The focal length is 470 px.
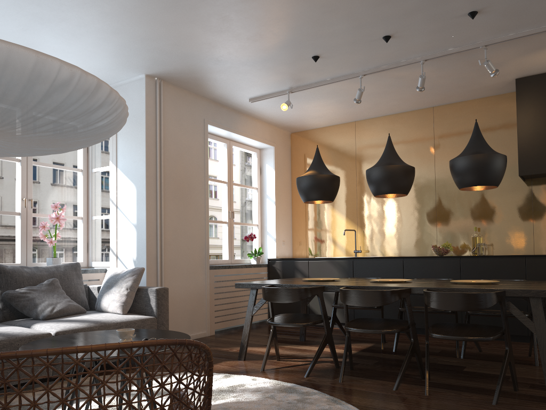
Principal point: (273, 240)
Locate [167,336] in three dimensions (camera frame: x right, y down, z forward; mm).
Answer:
(-584, 532, 2615)

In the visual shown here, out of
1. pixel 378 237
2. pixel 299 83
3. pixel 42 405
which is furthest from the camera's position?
pixel 378 237

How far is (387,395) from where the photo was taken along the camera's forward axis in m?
3.05

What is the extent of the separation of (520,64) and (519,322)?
102 inches

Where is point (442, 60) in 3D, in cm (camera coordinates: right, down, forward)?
(165, -175, 458)

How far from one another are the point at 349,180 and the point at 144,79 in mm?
3101

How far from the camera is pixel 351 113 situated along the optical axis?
6.24 meters

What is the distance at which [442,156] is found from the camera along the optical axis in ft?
19.5

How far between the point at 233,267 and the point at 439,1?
3649 millimetres

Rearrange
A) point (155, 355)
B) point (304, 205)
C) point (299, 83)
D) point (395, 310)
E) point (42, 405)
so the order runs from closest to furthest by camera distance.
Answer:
point (155, 355), point (42, 405), point (299, 83), point (395, 310), point (304, 205)

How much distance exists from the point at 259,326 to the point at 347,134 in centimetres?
294

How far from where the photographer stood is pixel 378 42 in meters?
4.18

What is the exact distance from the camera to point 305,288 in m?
3.58

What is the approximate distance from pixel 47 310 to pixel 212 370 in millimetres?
2994

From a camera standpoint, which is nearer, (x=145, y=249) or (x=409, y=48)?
(x=409, y=48)

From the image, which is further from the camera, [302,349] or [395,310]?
[395,310]

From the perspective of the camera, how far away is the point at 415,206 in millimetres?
6109

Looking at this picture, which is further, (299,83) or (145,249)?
(299,83)

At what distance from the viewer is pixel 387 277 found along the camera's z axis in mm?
5575

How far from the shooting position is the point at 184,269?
5.20 meters

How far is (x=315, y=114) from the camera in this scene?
626 centimetres

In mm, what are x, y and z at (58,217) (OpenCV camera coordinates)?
(-2143, -235, 4719)

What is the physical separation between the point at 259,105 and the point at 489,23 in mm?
2780
